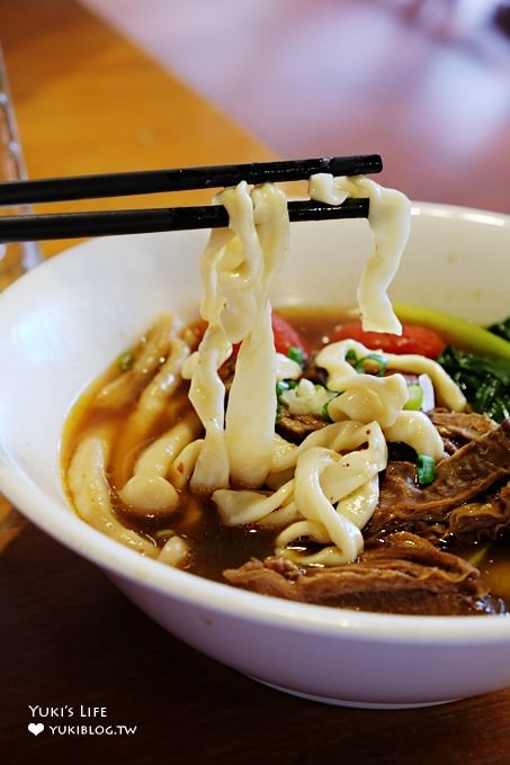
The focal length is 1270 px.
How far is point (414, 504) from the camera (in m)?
0.353
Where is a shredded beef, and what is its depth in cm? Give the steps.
Position in the image: (377, 582)
Endpoints: (224, 575), (501, 602)
Apparent size = √((501 - 224)² + (602 - 575)²) = 278 px
Real size ≈ 6.9 cm
Depth = focal length · real size / apparent size = 1270 · 6.9 / 278 = 31.5 cm
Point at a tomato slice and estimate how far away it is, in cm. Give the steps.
Position in the image: (393, 341)
Endpoints: (332, 332), (445, 345)
Apparent size = √((445 - 332)² + (345 - 332)²) = 114 px
Real size ≈ 3.9 cm
Depth = focal length · real size / apparent size = 1270 · 3.9 / 114 = 43.4 cm
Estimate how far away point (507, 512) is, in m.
0.349
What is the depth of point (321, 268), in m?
0.454
